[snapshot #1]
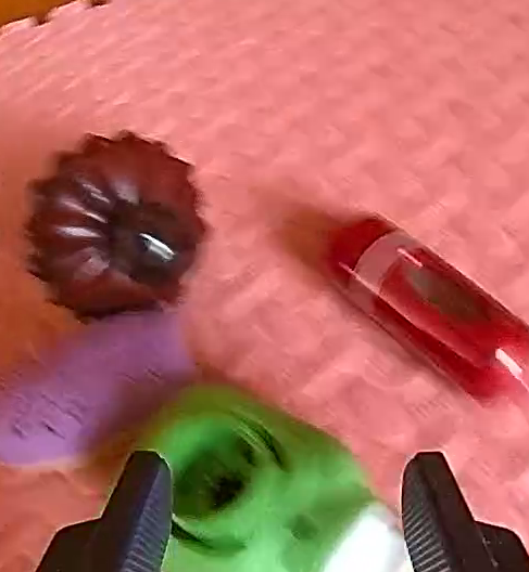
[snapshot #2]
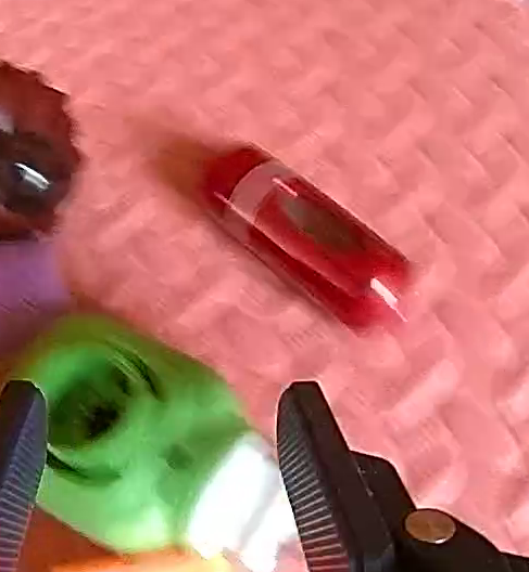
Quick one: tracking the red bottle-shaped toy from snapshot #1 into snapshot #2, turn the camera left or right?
left

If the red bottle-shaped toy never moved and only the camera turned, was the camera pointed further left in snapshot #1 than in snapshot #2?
yes

